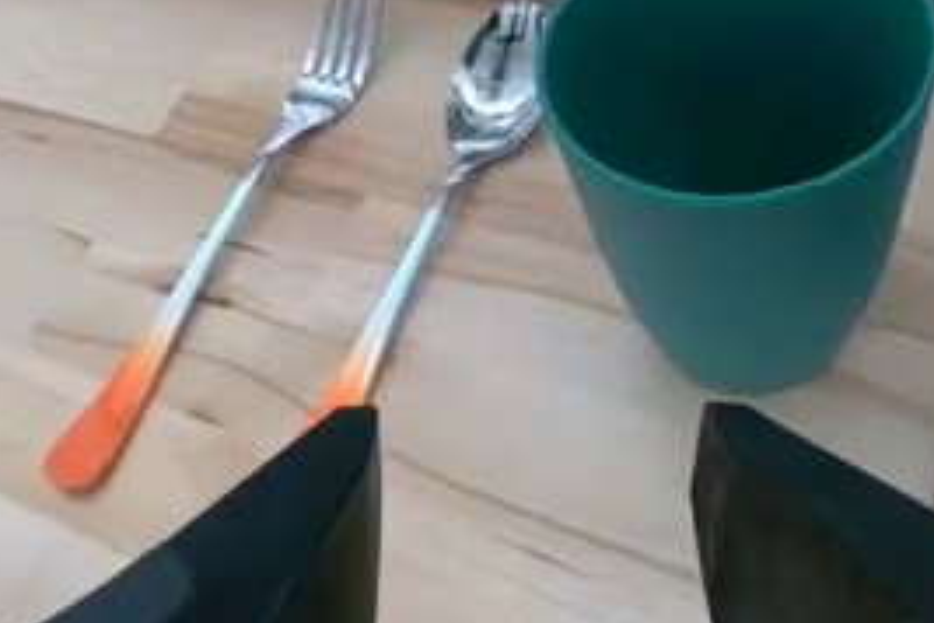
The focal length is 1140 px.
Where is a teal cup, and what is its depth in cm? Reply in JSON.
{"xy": [743, 134], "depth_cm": 27.9}
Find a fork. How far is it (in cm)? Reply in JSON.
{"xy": [218, 239], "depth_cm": 36.5}
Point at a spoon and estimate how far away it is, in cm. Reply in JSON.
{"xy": [439, 201], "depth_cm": 35.0}
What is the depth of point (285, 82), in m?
0.404
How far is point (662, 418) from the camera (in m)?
0.295
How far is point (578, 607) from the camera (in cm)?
27.4
